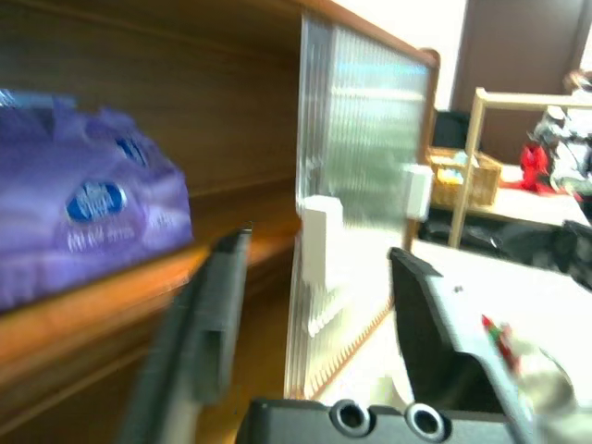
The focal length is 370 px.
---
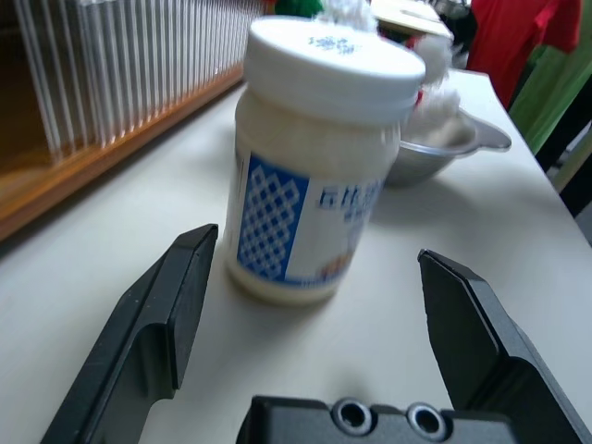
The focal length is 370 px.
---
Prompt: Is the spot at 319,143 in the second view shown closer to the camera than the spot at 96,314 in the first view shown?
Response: yes

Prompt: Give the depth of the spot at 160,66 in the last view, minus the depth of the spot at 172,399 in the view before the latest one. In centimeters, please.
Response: 15.8 cm

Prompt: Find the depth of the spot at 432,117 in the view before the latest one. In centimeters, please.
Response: roughly 39.4 cm

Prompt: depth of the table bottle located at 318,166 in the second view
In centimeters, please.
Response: roughly 11.7 cm

